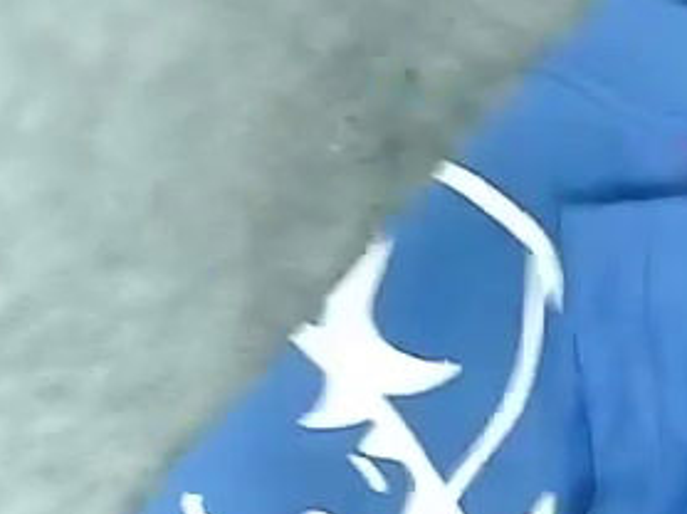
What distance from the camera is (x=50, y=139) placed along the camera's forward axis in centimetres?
29.2

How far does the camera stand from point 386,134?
0.275 m

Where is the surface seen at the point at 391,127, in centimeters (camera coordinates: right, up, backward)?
(1.2, 3.1, -27.5)

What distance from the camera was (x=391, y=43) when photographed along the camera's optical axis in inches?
10.99

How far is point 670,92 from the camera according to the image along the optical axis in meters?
0.233

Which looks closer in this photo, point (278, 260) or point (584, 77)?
point (584, 77)

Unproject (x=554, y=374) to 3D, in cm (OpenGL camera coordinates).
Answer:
(4.7, -2.6, -24.2)

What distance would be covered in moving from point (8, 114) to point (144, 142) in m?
0.036

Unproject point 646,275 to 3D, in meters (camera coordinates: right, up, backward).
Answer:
(0.064, -0.004, -0.234)

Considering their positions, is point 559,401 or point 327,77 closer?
point 559,401

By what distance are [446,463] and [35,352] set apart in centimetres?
10.8

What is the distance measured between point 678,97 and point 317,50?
9.2 cm

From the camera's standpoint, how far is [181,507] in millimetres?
251

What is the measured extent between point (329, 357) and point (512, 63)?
0.086m

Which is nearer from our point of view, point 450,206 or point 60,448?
point 450,206

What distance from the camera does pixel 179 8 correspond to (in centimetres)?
29.1

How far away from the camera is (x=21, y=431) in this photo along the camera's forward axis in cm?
28.0

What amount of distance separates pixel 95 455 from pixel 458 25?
0.137m

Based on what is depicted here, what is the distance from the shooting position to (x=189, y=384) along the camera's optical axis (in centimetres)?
27.4

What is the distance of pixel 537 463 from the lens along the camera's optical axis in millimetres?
244

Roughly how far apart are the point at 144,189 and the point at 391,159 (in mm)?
62
